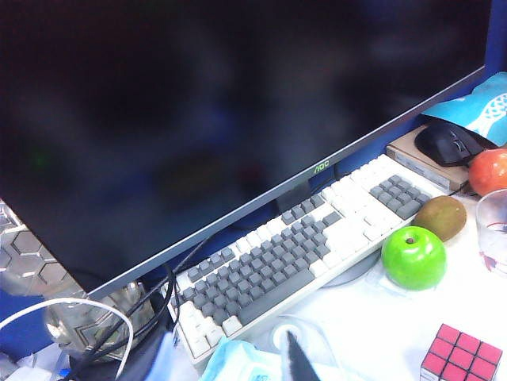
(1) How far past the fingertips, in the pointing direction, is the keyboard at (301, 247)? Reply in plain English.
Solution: Approx. 14.3 inches.
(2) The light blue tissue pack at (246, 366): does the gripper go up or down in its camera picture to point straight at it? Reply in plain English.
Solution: Down in the wrist-cam view.
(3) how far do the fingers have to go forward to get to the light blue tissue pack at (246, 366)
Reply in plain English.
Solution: Roughly 8.0 inches.
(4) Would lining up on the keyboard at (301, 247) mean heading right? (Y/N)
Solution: Y
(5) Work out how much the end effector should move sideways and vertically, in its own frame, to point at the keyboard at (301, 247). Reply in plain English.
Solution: It's 2.6 inches right and 9.9 inches down in the gripper's frame.
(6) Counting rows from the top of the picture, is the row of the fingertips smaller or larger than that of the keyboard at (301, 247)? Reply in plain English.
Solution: The row number is larger for the fingertips.
